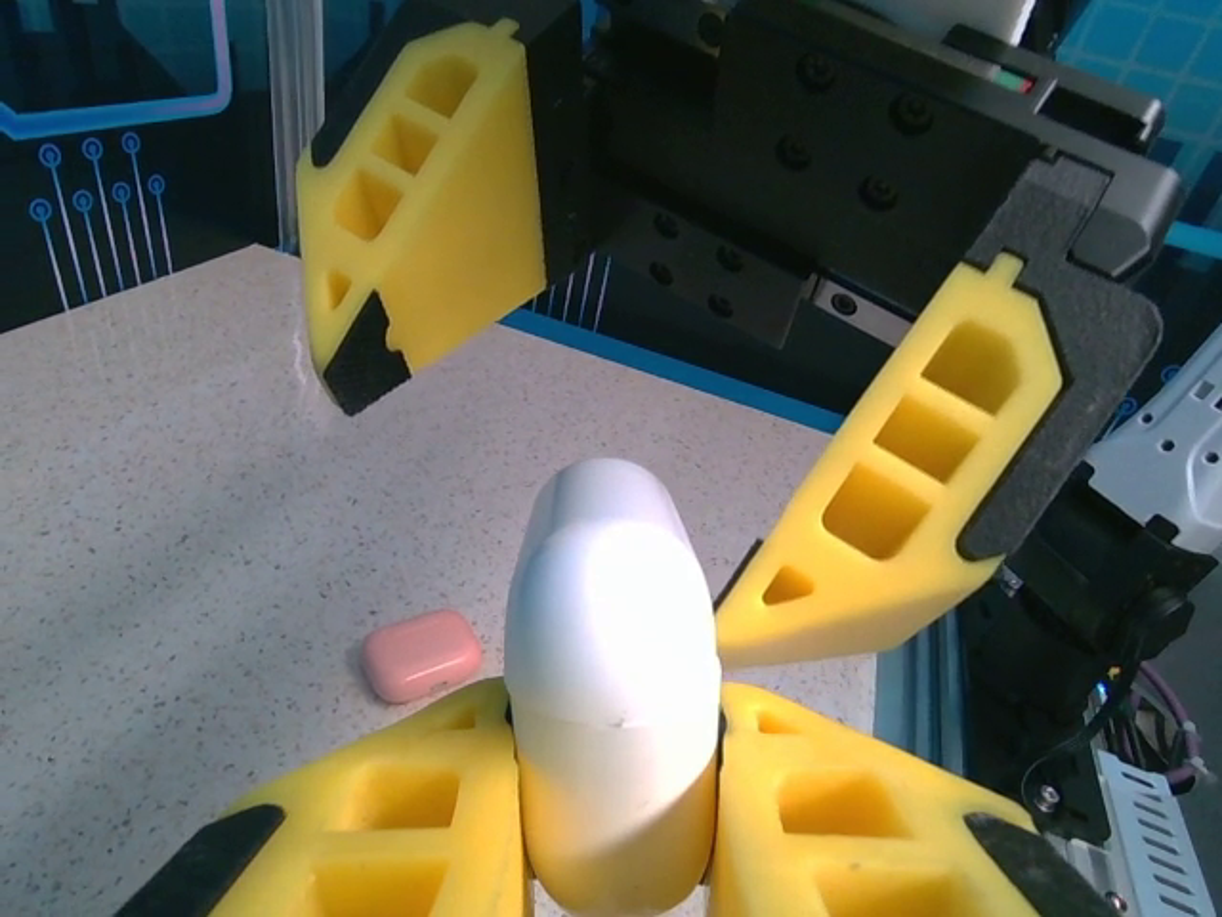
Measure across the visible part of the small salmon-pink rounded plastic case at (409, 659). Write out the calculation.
True size ≈ 5.7 cm
Opposite edges: (367, 674), (475, 637)
Apparent size = √((475 - 367)² + (674 - 637)²) = 114 px
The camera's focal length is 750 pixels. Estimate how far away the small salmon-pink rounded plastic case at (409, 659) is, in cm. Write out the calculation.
Distance from the camera = focal length · true size / apparent size = 750 · 5.7 / 114 = 37.5 cm
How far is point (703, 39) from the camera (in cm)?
13.3
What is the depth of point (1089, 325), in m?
0.092
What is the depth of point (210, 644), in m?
0.389
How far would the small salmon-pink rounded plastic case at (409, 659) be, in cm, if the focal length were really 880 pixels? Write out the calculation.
Distance from the camera = focal length · true size / apparent size = 880 · 5.7 / 114 = 44.0 cm
